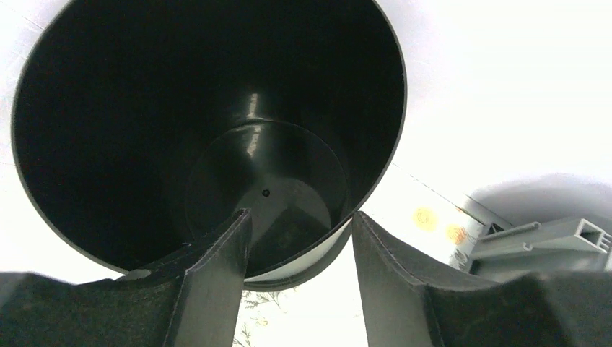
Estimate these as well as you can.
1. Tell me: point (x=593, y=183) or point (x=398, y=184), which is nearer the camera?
point (x=593, y=183)
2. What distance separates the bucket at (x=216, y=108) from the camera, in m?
0.300
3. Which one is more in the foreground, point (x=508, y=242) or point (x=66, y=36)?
point (x=66, y=36)
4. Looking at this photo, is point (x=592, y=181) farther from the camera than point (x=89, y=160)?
Yes
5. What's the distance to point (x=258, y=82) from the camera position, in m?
0.290
